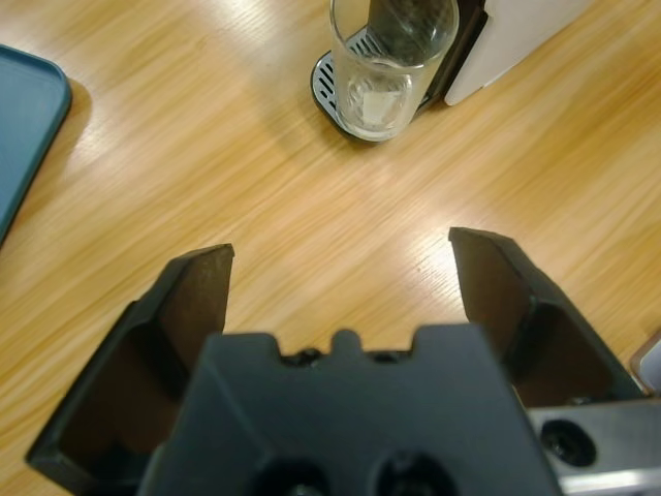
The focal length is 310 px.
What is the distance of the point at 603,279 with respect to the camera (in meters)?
0.265

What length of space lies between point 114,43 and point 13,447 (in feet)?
1.185

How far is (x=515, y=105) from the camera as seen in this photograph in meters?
0.279

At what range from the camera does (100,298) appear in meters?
0.253

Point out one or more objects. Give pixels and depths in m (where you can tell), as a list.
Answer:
- blue tray (26, 135): 0.262 m
- clear glass (392, 62)

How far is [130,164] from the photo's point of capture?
0.264m

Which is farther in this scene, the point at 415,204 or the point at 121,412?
the point at 415,204

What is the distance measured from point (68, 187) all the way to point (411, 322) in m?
0.315

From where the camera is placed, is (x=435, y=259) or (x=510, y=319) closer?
(x=510, y=319)

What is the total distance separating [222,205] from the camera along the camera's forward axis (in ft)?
0.864

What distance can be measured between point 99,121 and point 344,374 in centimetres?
33.5

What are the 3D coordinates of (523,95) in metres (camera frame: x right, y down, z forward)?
(0.171, -0.158, 0.280)

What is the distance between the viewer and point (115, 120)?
0.876 ft

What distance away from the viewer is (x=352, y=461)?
0.040m

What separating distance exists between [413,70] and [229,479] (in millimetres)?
198

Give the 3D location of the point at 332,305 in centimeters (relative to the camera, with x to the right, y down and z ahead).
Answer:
(-0.5, 3.2, 25.8)

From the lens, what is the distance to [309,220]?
26.4 centimetres
